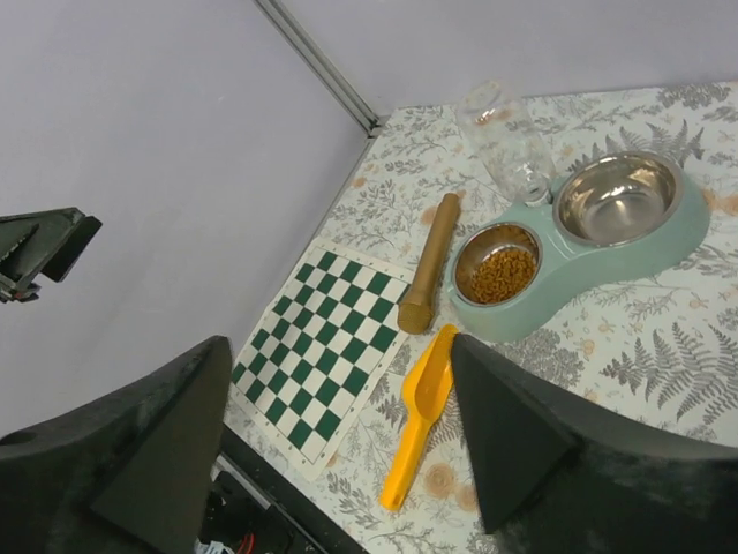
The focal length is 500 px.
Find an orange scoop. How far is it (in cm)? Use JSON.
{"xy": [429, 381], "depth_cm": 60.3}
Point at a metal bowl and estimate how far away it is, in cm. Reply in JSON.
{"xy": [618, 196], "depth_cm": 58.8}
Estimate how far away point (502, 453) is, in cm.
10.0
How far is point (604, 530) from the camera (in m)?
0.061
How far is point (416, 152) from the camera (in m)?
0.916
